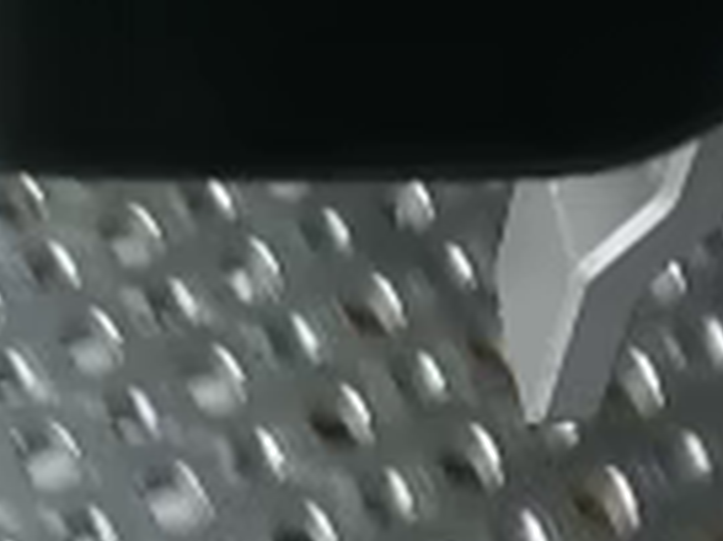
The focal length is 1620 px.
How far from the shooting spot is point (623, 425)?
10.06 inches

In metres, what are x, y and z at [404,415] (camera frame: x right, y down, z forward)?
(0.006, 0.022, 0.252)

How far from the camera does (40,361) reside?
25.0 cm

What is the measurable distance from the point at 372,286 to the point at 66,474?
5.7 cm

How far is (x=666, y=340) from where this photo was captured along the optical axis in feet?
0.86

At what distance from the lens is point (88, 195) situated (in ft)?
0.87

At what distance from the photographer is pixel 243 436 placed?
0.25 meters

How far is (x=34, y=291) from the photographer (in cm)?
25.5

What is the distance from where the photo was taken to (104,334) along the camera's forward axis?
0.25 metres

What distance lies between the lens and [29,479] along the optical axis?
0.24 metres

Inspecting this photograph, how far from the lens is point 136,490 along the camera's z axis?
9.53 inches

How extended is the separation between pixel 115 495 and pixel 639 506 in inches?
3.07

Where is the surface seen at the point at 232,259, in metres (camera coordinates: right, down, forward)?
(-0.020, -0.002, 0.261)

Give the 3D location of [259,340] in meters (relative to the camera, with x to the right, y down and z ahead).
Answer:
(-0.016, 0.011, 0.255)

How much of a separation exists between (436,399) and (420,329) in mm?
12

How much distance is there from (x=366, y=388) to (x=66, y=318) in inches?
1.90
